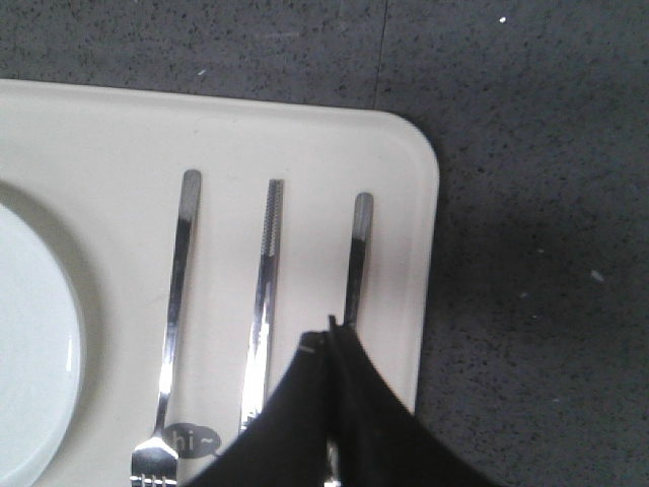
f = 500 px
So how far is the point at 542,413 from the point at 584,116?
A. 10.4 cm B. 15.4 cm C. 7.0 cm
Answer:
B.
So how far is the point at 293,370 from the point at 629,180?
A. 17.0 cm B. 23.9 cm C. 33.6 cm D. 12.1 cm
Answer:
B.
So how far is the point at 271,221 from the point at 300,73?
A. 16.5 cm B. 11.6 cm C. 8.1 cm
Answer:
C.
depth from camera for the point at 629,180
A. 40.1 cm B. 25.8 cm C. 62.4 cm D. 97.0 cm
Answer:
B.
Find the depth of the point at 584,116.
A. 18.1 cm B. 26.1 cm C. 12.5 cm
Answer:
B.
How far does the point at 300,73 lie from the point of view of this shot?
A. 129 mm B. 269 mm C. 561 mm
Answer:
B.
